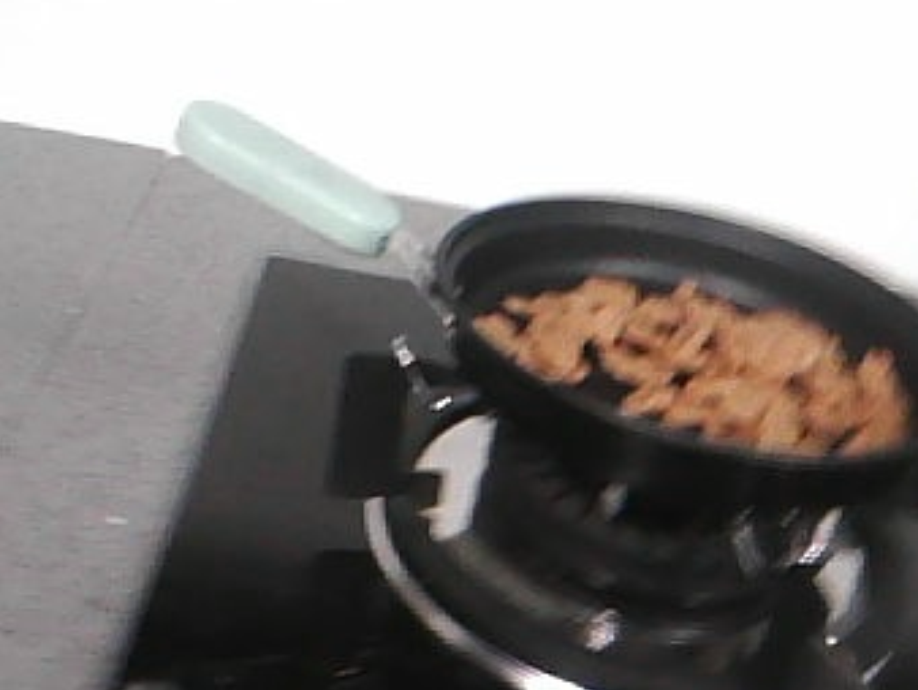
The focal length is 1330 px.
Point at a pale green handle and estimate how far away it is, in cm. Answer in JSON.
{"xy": [221, 137], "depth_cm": 35.8}
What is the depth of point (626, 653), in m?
0.378
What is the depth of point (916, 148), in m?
0.654
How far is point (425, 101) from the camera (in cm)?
63.7
